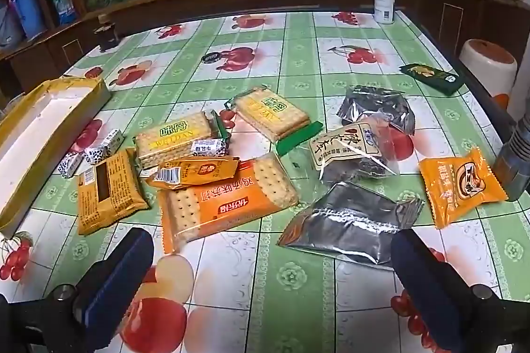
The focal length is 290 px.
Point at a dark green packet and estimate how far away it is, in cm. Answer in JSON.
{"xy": [442, 81], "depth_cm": 35.1}
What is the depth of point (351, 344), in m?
0.16
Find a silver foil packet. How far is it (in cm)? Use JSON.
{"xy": [352, 223], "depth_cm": 20.6}
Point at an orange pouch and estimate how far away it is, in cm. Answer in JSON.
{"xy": [457, 183], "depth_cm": 22.3}
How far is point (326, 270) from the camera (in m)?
0.20
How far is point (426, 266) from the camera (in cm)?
7.6
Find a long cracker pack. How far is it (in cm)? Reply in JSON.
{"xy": [261, 189], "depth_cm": 24.4}
